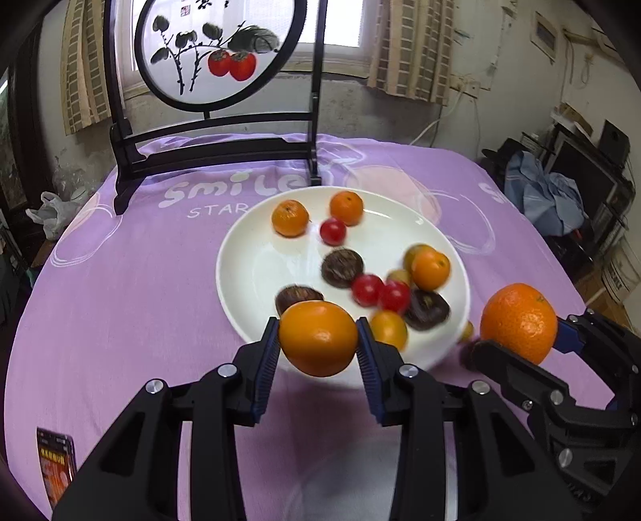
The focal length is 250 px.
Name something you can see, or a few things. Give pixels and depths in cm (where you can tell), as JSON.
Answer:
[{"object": "yellow-orange fruit", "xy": [388, 328], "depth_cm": 17.6}, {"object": "dark wooden screen", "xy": [216, 56]}, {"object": "white plate", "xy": [248, 272], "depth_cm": 24.2}, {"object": "red cherry tomato", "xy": [332, 232], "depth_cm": 27.0}, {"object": "smartphone", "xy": [56, 465]}, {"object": "purple cloth", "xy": [120, 288], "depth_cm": 21.9}]

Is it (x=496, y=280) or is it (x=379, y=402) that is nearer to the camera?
(x=379, y=402)

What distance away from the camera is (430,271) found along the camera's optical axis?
0.200 metres

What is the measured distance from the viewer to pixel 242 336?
0.170 metres

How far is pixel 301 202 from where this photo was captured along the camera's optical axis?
310mm

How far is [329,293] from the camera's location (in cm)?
24.0

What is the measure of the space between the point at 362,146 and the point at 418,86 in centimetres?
51.9

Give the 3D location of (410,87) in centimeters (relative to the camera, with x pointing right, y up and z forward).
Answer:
(32.9, 61.4, 65.2)

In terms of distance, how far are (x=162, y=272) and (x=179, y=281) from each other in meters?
0.030

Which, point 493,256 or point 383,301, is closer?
point 383,301

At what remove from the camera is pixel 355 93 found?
0.824 m

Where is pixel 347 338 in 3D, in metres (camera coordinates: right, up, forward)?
(0.014, -0.033, 0.104)

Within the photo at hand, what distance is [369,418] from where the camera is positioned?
0.166 m

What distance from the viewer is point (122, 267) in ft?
0.783

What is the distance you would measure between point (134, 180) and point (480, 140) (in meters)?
1.445

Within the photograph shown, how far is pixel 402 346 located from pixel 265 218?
8.03 inches

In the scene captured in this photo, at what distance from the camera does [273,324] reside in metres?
0.110

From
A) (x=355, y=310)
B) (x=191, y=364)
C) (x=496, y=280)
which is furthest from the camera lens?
(x=496, y=280)
